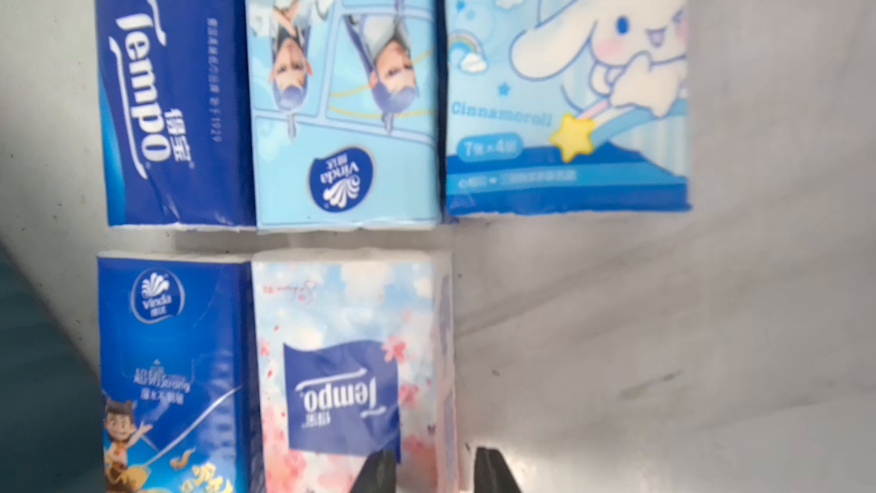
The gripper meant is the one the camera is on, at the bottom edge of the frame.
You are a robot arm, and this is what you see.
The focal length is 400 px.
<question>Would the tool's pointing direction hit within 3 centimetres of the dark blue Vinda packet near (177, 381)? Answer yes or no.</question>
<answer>No</answer>
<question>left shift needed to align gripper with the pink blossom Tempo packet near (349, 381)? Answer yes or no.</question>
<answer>Yes</answer>
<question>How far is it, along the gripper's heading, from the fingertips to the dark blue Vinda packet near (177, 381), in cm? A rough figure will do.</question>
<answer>2 centimetres</answer>
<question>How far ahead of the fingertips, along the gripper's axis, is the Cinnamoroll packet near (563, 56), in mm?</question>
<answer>26 millimetres</answer>
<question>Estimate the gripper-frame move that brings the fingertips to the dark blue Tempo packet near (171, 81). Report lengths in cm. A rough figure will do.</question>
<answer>Left 7 centimetres, up 8 centimetres, forward 5 centimetres</answer>
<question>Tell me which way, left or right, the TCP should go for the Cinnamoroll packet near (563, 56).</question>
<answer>Right</answer>
